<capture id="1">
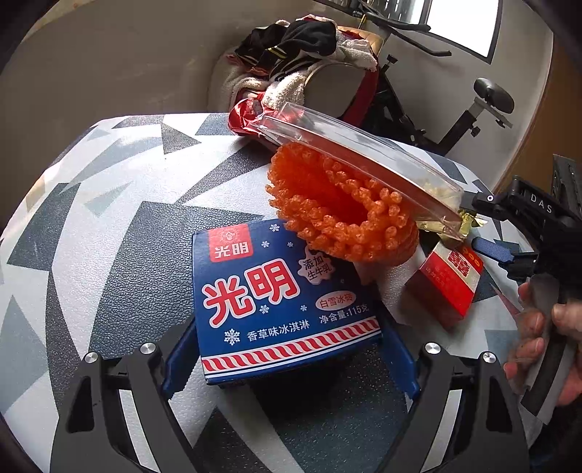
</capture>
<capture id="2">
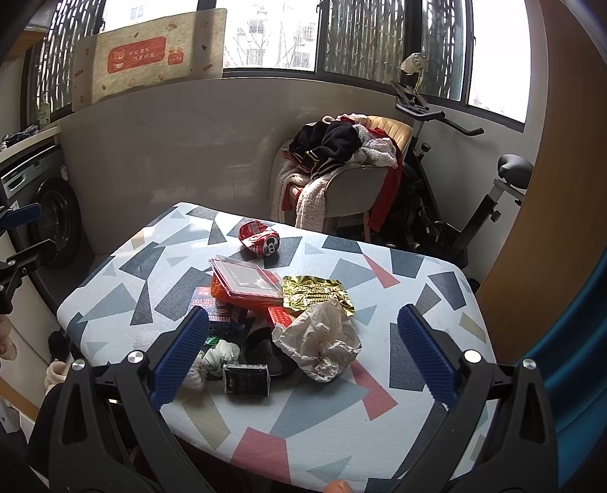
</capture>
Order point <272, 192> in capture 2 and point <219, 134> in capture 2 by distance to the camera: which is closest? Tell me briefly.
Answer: Point <219, 134> in capture 2.
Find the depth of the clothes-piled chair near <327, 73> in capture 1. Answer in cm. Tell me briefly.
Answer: I'd estimate 54.4cm.
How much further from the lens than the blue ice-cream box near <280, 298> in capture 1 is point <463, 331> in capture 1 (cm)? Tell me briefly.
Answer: Approximately 3.8cm.
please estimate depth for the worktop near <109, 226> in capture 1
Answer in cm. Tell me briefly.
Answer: 15.1cm or so.
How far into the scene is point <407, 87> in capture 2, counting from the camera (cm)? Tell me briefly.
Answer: 104.6cm or so.
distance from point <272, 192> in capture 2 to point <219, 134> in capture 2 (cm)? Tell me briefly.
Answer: roughly 45.7cm
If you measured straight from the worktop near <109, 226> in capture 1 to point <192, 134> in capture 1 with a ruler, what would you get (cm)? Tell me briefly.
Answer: About 19.0cm, straight-line.
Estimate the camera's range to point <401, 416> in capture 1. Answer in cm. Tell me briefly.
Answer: Approximately 9.4cm.
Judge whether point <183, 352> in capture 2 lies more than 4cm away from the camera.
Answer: yes
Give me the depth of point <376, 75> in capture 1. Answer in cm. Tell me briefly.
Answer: Point <376, 75> in capture 1 sits about 64.2cm away.
